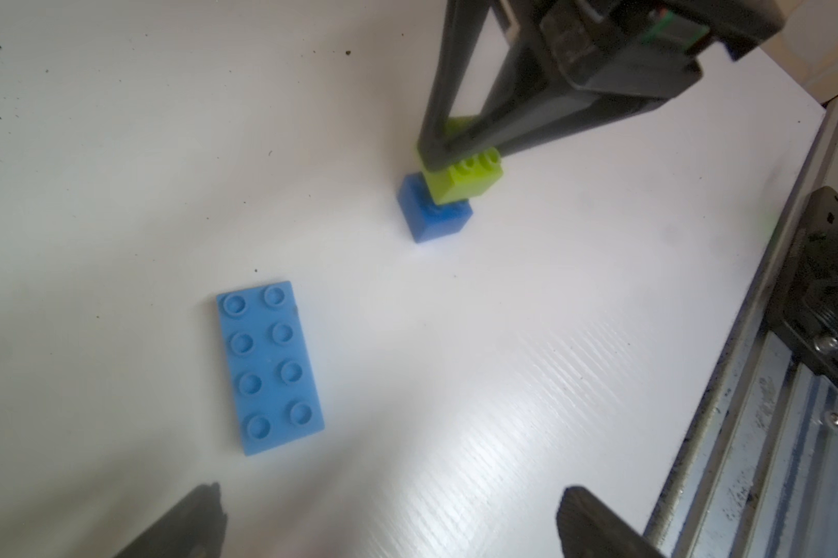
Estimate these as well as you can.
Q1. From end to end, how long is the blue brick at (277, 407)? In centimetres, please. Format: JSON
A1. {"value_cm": 6.2}

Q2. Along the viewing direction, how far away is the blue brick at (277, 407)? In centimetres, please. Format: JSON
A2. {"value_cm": 13.9}

